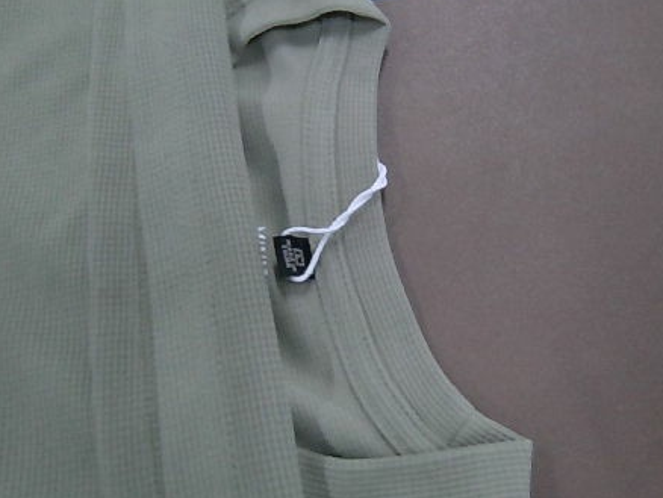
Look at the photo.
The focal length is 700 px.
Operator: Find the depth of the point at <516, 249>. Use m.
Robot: 0.222
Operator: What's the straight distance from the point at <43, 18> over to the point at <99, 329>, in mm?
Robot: 129
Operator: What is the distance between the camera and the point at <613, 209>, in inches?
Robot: 8.9
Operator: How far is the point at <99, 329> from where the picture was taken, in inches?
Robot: 8.9
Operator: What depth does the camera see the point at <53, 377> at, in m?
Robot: 0.222
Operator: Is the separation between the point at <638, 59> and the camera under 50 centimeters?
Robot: Yes.
